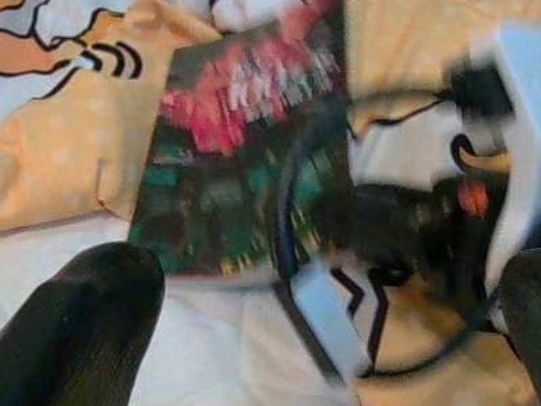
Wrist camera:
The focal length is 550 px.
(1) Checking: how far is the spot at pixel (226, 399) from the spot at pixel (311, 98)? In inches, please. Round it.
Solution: 7 in
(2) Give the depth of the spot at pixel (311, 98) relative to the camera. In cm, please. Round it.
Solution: 35 cm
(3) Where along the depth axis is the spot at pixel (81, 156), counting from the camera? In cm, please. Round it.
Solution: 34 cm
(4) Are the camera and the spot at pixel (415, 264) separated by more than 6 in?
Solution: yes
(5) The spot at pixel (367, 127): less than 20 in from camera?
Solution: yes
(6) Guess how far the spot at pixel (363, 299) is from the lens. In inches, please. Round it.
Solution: 11 in
